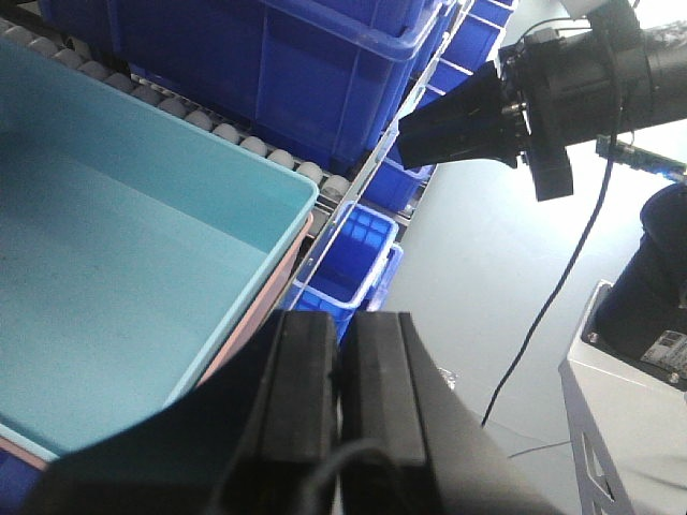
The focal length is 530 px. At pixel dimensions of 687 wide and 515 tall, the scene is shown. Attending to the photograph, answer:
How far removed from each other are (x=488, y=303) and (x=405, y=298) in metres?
0.246

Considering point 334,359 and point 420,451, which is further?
point 334,359

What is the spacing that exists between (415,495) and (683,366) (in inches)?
20.20

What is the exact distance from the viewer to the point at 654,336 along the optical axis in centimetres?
46.2

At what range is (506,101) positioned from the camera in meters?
0.305

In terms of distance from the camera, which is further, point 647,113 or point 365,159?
point 365,159

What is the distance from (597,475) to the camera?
18.51 inches

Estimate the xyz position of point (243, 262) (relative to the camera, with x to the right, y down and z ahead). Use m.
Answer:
(-0.077, 0.025, 0.465)

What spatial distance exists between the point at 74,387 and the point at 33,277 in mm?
91

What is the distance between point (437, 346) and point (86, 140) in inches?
45.17

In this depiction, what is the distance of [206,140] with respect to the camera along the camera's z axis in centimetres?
42.2

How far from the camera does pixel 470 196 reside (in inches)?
70.34

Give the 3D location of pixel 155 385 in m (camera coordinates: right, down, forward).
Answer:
(-0.122, 0.105, 0.369)

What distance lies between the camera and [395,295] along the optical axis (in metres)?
1.509

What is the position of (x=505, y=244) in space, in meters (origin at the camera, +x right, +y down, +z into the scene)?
(0.556, 0.032, 1.698)

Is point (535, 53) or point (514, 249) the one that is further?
point (514, 249)

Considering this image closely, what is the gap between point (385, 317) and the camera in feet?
0.357

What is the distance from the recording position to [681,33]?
0.924ft

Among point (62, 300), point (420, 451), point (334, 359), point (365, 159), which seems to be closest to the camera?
point (420, 451)

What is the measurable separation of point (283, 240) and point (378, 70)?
216 mm

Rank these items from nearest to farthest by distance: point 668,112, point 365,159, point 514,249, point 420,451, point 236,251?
point 420,451
point 668,112
point 236,251
point 365,159
point 514,249

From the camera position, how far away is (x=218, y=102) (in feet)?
1.979

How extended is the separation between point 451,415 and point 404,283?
1458mm
